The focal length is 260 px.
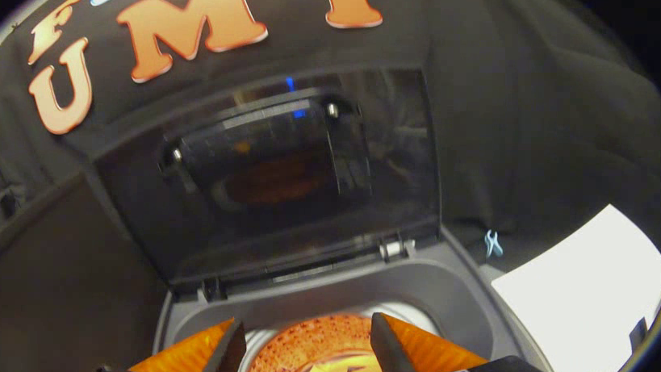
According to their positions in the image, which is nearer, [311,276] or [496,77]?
[311,276]

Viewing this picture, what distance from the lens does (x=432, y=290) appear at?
0.30 m

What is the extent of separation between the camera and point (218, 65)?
1.823 ft

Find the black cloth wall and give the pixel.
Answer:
(509,77)

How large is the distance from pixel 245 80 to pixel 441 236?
59.8 centimetres

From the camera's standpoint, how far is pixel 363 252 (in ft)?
1.11

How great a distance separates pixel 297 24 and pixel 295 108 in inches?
20.07

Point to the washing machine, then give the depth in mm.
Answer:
[453, 296], 273 mm

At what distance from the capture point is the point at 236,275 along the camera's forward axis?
323 mm

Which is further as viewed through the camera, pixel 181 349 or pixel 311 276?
pixel 311 276

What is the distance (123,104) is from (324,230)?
68.0 centimetres

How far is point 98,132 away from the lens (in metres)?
0.52

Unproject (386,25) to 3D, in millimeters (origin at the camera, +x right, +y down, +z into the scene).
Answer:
(174, -539, 596)

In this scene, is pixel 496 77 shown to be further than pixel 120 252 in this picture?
Yes

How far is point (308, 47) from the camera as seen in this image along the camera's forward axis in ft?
1.94

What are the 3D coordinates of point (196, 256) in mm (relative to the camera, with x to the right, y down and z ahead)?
(-180, 106, 306)

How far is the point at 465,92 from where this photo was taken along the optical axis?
0.72m

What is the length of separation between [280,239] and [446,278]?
22.2 cm

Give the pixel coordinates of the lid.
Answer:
(283, 176)

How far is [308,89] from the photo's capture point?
244 mm

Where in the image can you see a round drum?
(306, 345)

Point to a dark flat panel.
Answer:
[48, 306]
